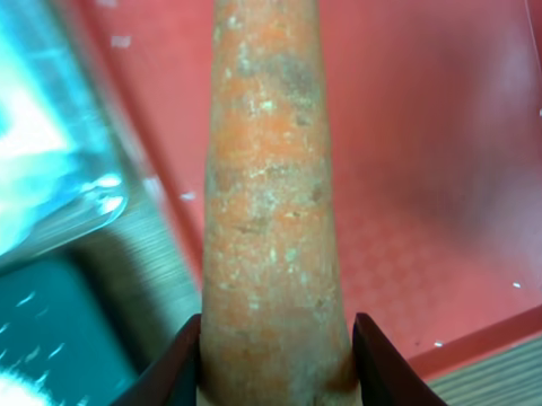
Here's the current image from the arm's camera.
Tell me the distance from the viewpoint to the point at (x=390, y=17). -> Approx. 23.9 cm
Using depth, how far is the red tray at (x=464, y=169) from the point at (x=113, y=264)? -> Approx. 26.6 cm
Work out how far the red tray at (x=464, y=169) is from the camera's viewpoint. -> Approx. 26.3 cm
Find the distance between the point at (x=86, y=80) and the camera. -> Approx. 23.9 cm
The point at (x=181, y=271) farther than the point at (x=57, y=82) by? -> Approx. 3.6 cm
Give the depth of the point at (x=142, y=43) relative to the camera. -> Approx. 23.8 cm
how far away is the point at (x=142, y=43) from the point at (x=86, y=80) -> Approx. 4.3 cm
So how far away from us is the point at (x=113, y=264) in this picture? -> Approx. 27.0 cm
